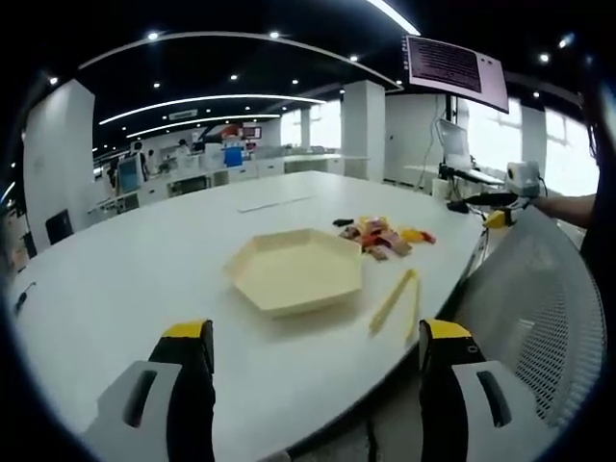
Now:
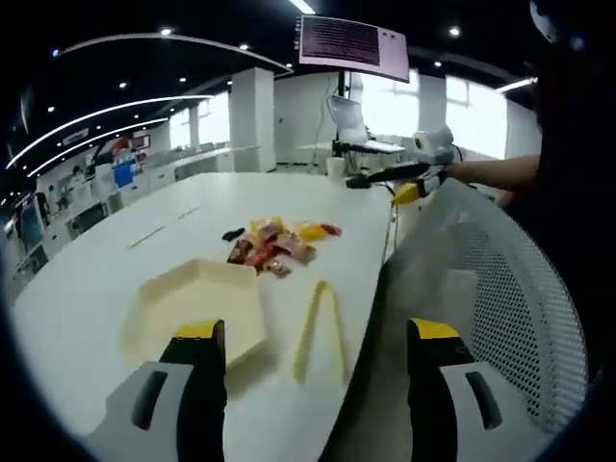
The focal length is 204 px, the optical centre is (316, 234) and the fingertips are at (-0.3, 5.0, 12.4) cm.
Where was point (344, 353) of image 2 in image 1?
[414, 324]
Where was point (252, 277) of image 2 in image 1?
[358, 252]
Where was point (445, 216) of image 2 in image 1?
[520, 238]
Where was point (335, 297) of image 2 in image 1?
[418, 285]
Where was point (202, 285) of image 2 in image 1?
[311, 248]
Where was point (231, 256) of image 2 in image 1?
[340, 235]
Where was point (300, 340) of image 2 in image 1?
[383, 306]
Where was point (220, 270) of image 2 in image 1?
[330, 242]
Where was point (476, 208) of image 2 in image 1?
[547, 234]
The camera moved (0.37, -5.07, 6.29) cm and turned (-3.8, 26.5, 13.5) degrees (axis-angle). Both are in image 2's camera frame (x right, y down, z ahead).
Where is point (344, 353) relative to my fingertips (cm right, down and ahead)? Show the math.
Match in image 1: (414, 324)
Lens distortion: too large to triangulate
Estimated depth ≈ 19.0 cm
Right of the camera ≈ 3.0 cm
Down from the camera ≈ 12.8 cm
Offset = (right, down, depth) − fingertips = (3.0, 12.8, 19.0) − (-0.3, 5.0, 12.4) = (3.3, 7.8, 6.6) cm
Between the fingers? no
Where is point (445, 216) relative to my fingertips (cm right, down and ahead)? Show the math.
Match in image 1: (520, 238)
Lens distortion: too large to triangulate
Estimated depth ≈ 26.1 cm
Right of the camera ≈ 19.4 cm
Down from the camera ≈ -2.7 cm
Offset = (right, down, depth) − fingertips = (19.4, -2.7, 26.1) − (-0.3, 5.0, 12.4) = (19.7, -7.7, 13.7) cm
Between the fingers? no
